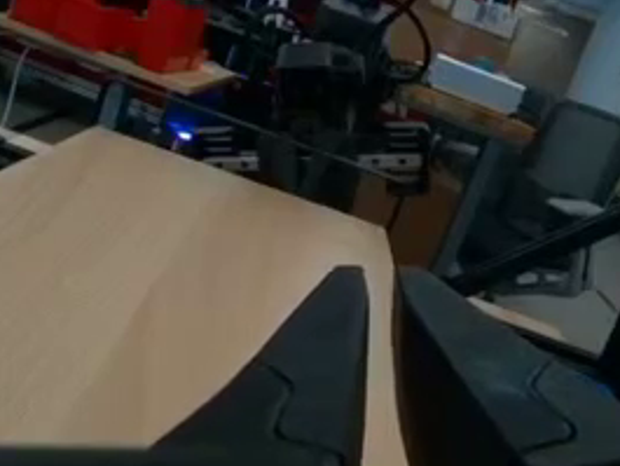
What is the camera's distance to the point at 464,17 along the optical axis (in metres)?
2.866

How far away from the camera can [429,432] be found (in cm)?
8.9

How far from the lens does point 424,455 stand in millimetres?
90

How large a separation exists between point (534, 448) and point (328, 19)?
1.967ft

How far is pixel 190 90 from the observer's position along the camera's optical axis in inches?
91.67

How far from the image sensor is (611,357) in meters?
0.790

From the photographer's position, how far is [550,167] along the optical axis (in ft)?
10.443

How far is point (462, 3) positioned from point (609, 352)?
7.715 feet

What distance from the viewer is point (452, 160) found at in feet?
8.696

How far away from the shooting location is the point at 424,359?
88 millimetres

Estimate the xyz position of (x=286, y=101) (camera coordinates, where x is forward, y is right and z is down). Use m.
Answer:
(0.600, -0.019, -0.105)

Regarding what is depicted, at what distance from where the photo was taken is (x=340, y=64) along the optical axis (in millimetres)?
583

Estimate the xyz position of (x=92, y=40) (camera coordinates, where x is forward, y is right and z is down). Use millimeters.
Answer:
(2239, -653, -576)

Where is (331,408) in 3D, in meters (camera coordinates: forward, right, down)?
(0.066, 0.002, 0.015)
